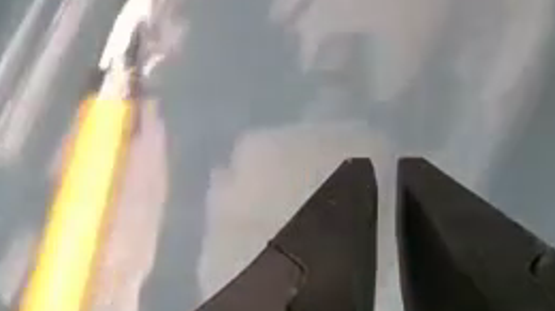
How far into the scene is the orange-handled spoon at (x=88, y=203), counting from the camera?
21.1 centimeters
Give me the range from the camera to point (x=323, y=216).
8.5 centimeters
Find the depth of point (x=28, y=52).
20.3 centimeters
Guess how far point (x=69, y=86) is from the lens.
20.8 centimeters
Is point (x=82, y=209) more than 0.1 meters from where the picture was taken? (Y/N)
Y
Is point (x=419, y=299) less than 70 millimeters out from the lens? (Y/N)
N
